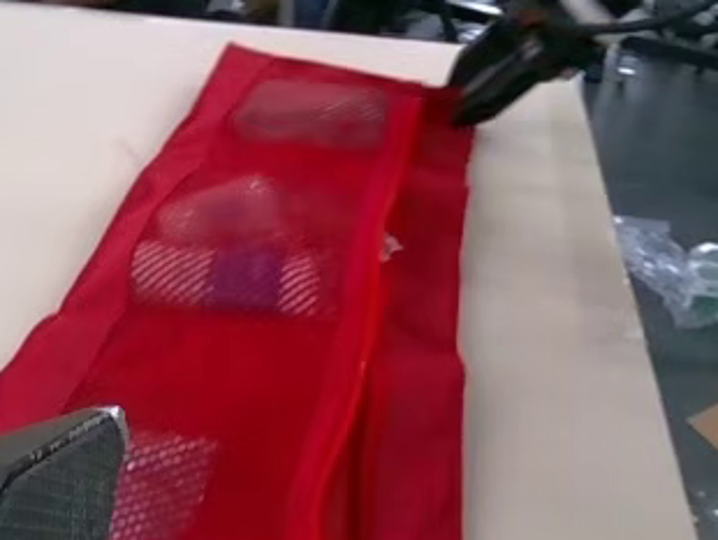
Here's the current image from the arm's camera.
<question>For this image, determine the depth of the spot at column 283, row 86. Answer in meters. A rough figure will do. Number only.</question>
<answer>0.57</answer>
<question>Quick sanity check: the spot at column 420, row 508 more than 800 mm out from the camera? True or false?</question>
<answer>false</answer>
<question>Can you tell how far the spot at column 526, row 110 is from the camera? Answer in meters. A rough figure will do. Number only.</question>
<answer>0.61</answer>
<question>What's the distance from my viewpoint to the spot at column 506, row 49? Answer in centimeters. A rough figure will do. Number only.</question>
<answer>54</answer>
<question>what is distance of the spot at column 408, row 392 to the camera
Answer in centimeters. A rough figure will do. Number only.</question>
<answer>36</answer>
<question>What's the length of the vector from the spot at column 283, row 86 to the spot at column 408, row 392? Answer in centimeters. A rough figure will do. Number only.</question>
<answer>28</answer>
